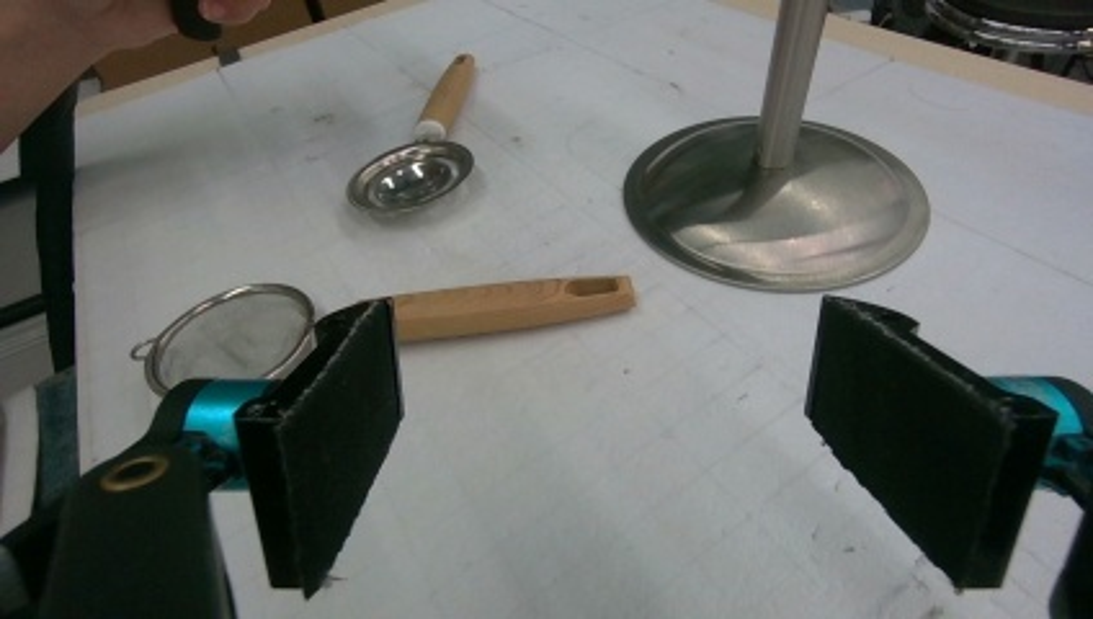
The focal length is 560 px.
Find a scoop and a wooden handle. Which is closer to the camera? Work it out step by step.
Scoop: at (418, 171), depth: about 32.4 cm
Wooden handle: at (475, 310), depth: about 23.2 cm
Compare the depths: 23.2 < 32.4
Answer: wooden handle
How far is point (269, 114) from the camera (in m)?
0.43
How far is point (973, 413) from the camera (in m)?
0.06
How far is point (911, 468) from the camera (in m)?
0.07
